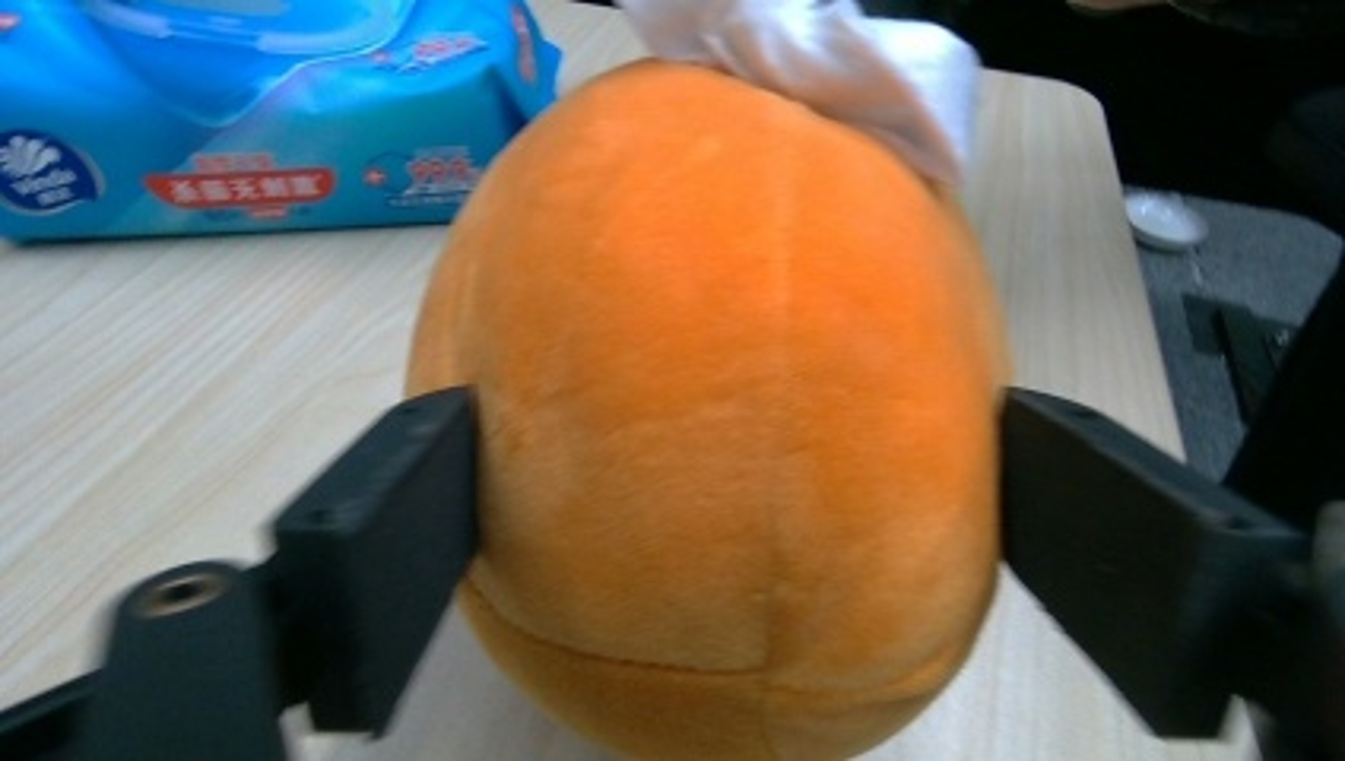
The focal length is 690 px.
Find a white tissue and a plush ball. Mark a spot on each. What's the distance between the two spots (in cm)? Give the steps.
White tissue: pixel (883, 74), depth ≈ 8.7 cm
Plush ball: pixel (712, 315), depth ≈ 7.4 cm
Offset across the image ≈ 3.9 cm
Depth offset = 8.7 − 7.4 = 1.3 cm
Distance = √(offset across the image² + depth offset²) = √(3.9² + 1.3²) = 4.1 cm
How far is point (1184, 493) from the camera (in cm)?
6.6
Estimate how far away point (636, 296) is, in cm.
7.6
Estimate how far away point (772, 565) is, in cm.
7.3
